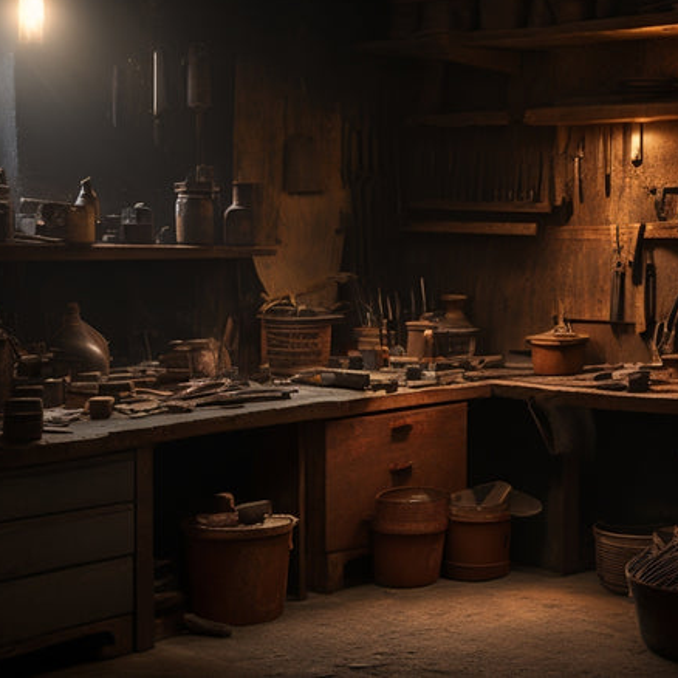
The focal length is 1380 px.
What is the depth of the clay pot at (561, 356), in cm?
637.1
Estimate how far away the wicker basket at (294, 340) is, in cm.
646.5
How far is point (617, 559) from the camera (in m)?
5.879
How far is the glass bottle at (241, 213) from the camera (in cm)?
646.9
